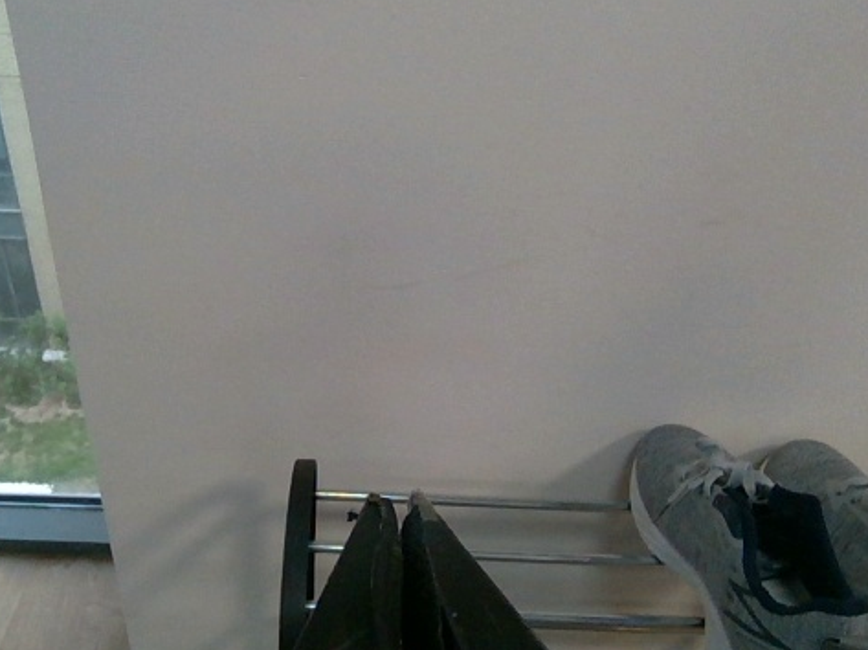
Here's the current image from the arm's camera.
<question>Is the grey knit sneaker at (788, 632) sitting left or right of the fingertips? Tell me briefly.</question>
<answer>right</answer>
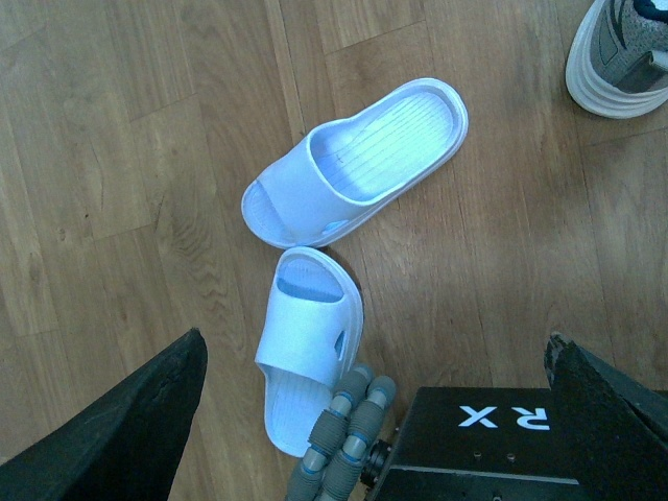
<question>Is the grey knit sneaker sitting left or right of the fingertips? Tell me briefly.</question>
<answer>right</answer>
